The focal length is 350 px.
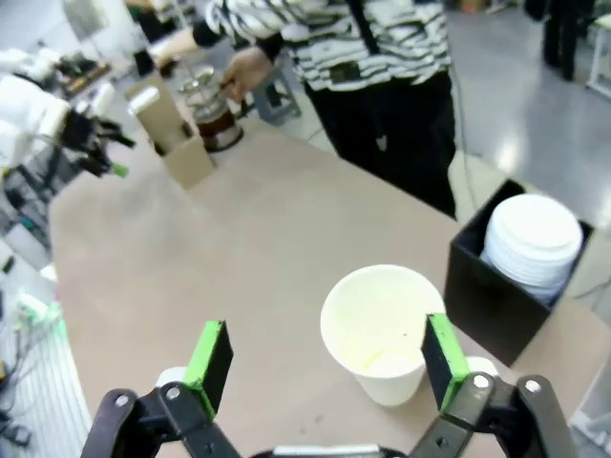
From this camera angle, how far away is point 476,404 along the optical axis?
0.078 m

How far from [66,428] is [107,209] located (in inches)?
20.65

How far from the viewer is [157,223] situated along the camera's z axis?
2.105 ft

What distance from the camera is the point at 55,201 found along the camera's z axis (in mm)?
864

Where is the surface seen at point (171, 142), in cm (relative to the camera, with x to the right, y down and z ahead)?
(-29.6, -20.8, 70.8)

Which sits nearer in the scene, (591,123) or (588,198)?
(588,198)

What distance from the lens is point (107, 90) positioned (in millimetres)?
524

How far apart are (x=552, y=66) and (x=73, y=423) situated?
342.6cm

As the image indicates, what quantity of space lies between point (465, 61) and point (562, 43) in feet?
2.857

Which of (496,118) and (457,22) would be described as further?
(457,22)

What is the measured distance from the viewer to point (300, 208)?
1.852 feet

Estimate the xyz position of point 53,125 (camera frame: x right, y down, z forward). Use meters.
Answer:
(-0.446, -0.198, 0.477)

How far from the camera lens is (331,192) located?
0.570m

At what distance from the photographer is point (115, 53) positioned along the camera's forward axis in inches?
175.20

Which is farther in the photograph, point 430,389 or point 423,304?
point 430,389

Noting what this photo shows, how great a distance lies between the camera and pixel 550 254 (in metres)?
0.257

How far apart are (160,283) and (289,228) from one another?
23.4cm

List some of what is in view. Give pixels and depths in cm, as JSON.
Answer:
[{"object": "cup", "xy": [377, 329], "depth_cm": 32.3}, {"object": "dark drink", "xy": [216, 123], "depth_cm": 70.6}]
